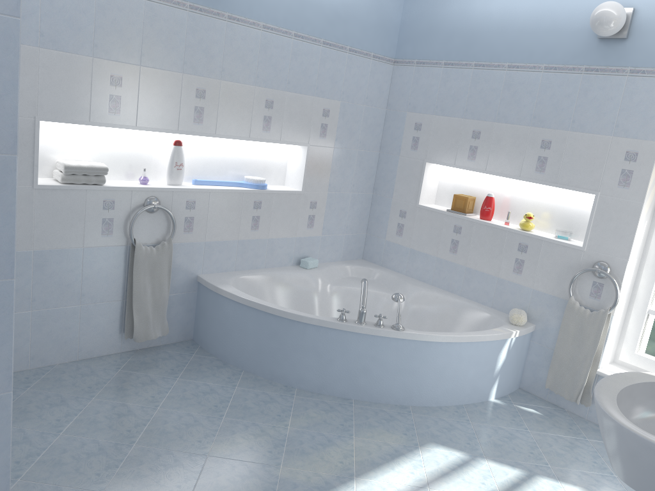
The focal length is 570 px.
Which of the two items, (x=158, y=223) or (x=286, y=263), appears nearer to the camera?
(x=158, y=223)

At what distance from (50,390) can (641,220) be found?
3303mm

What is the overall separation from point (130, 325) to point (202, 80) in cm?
150

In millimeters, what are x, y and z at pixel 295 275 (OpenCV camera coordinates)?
(-226, 212, 4047)

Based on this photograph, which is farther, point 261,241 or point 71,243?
point 261,241

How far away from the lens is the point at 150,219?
3316 mm

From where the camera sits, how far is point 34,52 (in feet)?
8.82

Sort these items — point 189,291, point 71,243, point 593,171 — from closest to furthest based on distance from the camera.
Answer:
point 71,243 → point 593,171 → point 189,291

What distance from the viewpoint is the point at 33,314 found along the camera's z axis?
2998 millimetres

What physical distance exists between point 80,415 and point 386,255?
2548 millimetres

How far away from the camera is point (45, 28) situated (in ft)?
8.84

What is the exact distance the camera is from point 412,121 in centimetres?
425

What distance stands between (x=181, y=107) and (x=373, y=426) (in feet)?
6.81

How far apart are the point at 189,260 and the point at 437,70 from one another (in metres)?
2.20

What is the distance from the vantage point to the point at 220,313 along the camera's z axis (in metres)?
3.48

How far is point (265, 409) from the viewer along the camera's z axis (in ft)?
9.85

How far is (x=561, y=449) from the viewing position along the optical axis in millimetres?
3032

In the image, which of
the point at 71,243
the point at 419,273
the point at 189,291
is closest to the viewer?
the point at 71,243

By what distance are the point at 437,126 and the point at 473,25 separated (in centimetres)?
71

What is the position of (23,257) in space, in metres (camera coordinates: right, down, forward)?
(-1.55, 0.06, 2.89)

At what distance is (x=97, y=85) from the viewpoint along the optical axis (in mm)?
2921

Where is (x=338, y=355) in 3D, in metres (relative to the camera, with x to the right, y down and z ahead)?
(0.06, 0.62, 3.20)
